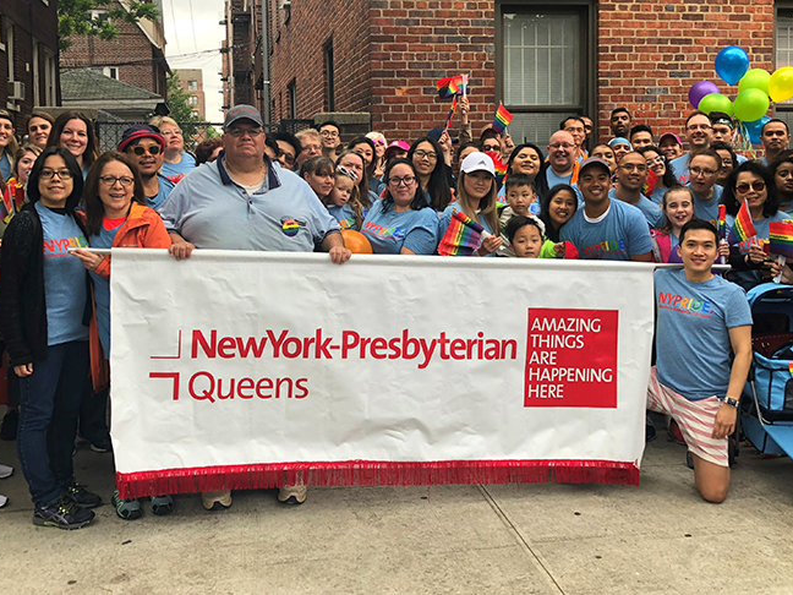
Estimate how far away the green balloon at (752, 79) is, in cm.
803.1
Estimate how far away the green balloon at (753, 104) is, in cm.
758.6
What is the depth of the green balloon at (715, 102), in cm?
816.4
